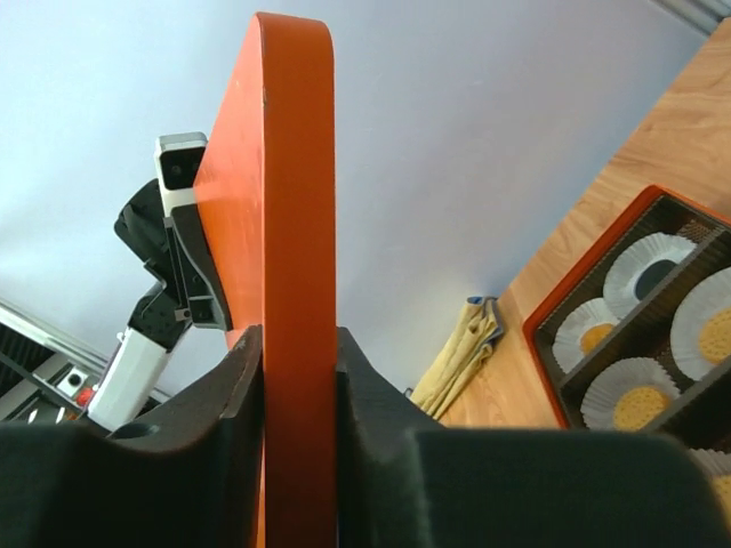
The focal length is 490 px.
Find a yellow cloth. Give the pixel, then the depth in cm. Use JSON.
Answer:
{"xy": [466, 338], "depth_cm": 73.4}

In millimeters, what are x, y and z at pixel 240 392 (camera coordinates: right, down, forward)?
(-24, 22, 91)

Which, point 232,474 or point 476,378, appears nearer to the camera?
point 232,474

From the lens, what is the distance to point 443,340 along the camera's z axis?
2.971 feet

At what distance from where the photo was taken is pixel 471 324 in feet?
2.424

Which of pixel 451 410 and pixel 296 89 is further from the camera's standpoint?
pixel 451 410

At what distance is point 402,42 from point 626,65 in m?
0.319

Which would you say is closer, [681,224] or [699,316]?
[699,316]

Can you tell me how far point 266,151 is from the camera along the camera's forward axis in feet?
0.343

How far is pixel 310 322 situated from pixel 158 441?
0.048 meters

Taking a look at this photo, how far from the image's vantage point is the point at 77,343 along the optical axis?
93.9cm

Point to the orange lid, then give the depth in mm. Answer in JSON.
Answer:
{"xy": [298, 171], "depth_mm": 106}

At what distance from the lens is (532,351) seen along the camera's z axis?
0.527 meters

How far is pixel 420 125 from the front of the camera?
0.767 m

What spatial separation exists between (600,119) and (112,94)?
75.8 cm

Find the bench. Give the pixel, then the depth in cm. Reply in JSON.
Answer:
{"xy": [723, 126], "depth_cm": 54.4}

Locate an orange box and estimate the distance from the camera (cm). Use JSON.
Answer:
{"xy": [592, 259], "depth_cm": 53.1}

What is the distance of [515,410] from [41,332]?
2.892 feet

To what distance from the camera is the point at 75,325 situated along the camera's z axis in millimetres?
925

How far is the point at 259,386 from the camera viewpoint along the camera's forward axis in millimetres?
107

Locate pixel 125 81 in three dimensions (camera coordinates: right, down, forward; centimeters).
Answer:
(-38.5, -30.8, 75.0)
